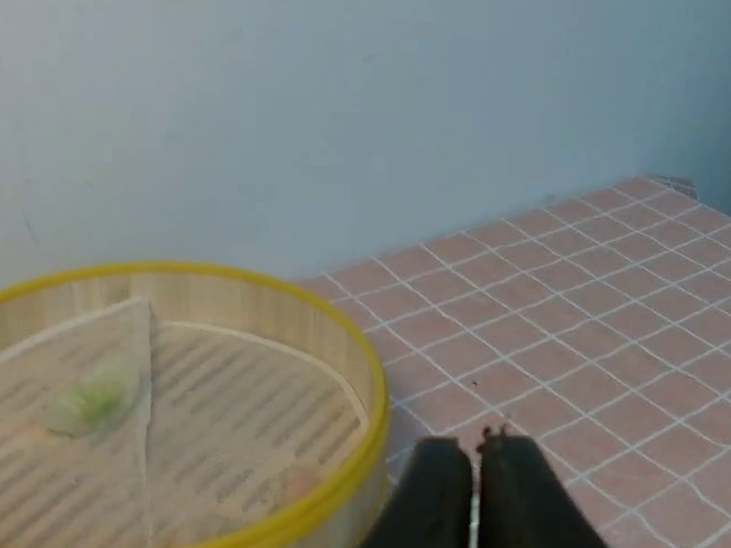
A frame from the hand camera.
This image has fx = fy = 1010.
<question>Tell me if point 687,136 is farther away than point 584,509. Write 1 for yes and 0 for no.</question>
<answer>1</answer>
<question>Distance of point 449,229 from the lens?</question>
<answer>About 798 mm</answer>
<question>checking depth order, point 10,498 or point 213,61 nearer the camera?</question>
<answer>Point 10,498</answer>
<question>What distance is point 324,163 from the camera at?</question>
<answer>About 710 mm</answer>
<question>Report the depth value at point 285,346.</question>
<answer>About 584 mm</answer>
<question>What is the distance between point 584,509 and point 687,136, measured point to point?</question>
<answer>About 488 mm</answer>
